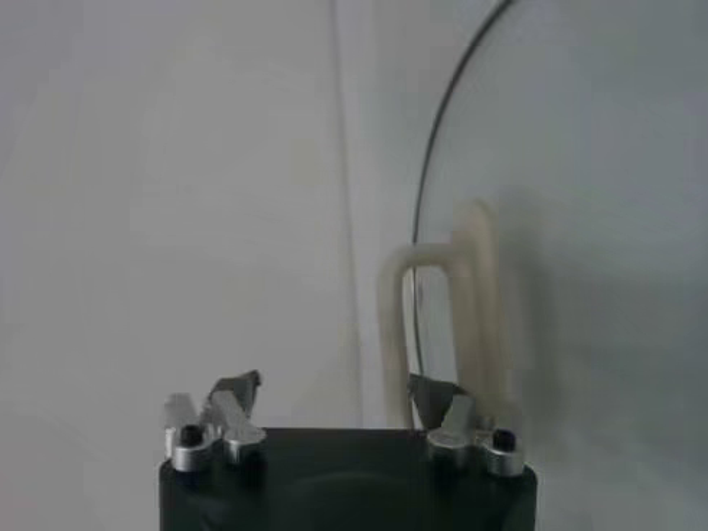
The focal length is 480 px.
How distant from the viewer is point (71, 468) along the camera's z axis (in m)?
0.519

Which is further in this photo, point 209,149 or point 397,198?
point 209,149

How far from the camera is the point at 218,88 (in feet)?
1.723

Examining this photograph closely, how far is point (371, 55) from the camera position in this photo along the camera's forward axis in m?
0.412

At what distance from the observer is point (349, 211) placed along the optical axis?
1.772ft

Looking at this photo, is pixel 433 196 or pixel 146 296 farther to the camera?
pixel 146 296

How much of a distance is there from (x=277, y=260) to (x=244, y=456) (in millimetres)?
402

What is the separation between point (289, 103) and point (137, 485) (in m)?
0.474

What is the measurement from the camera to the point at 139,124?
0.515 metres

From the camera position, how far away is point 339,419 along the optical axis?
55.6 centimetres

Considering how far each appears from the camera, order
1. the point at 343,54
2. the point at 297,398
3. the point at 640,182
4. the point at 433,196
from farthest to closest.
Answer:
the point at 297,398 > the point at 343,54 > the point at 433,196 > the point at 640,182

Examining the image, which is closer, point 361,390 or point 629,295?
point 629,295

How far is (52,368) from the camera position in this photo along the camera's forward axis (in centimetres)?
51.2

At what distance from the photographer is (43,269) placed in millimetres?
506

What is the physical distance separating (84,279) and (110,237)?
0.056 m

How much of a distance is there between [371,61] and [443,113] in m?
0.167

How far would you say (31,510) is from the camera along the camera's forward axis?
515mm

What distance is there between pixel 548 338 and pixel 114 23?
54.7 centimetres

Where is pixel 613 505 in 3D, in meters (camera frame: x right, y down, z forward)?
(0.098, 0.091, 0.187)

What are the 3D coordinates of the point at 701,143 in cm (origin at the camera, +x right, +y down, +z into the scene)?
(9.8, -3.4, 14.1)

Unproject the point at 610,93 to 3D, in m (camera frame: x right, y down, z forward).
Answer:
(0.087, -0.058, 0.167)

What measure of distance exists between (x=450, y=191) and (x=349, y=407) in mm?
352

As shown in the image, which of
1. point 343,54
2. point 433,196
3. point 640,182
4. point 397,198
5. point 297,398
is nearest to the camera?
point 640,182
